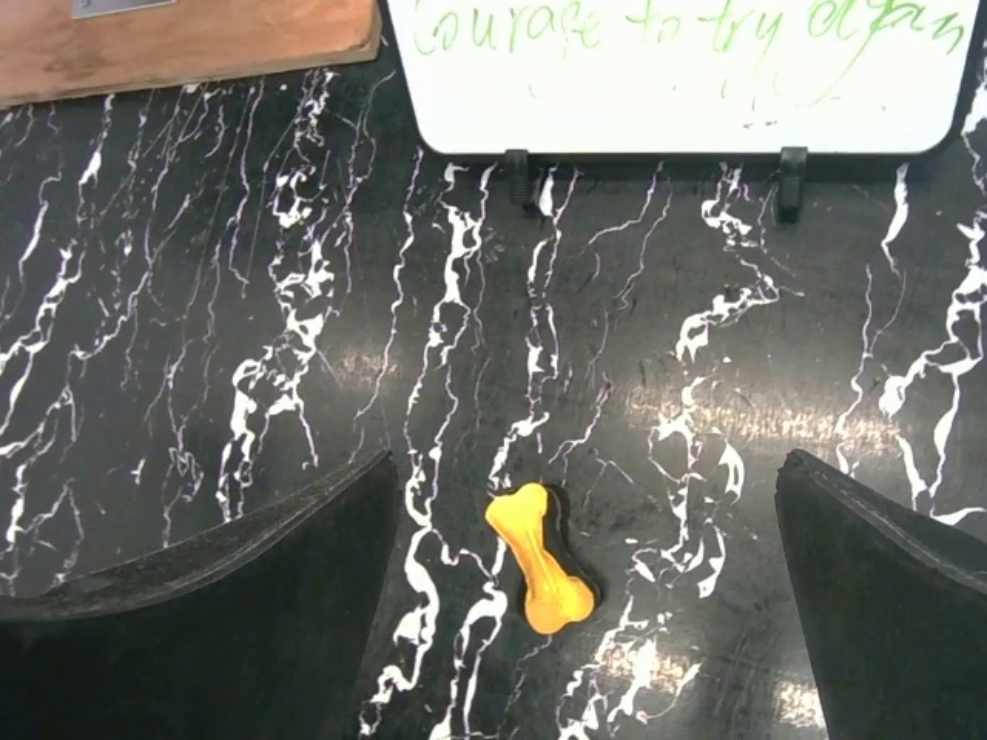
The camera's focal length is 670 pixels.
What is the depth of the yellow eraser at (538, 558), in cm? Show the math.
Real size ~ 7.2 cm
Edge pixels: (509, 493), (568, 624)
Size in pixels = sqrt((568 - 509)**2 + (624 - 493)**2) = 144 px
Distance from the camera = focal length * real size / size in pixels = 670 * 7.2 / 144 = 33.5 cm
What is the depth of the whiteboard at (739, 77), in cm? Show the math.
Real size ~ 28.7 cm
Edge pixels: (407, 77), (961, 77)
Size in pixels = 961 - 407 = 554 px
Distance from the camera = focal length * real size / size in pixels = 670 * 28.7 / 554 = 34.7 cm
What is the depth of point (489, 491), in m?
0.378
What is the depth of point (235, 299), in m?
0.447
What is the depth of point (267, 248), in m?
0.449
